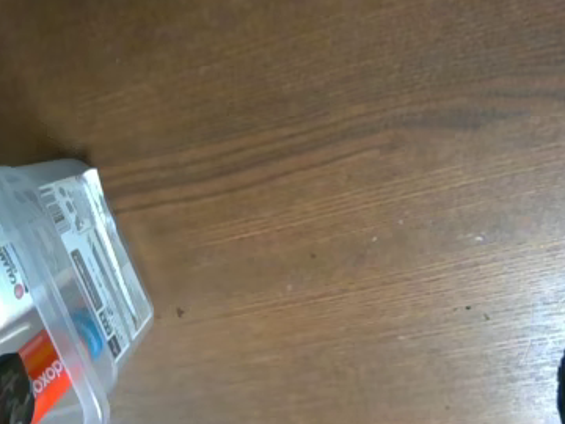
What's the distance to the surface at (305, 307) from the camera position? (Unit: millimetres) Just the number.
297
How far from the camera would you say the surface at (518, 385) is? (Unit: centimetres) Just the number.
29.3
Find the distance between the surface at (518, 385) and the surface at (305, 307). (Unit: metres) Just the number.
0.129
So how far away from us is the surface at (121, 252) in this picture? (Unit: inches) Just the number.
11.1
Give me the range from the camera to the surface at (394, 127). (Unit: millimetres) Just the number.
268
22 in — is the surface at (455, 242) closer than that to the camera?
yes
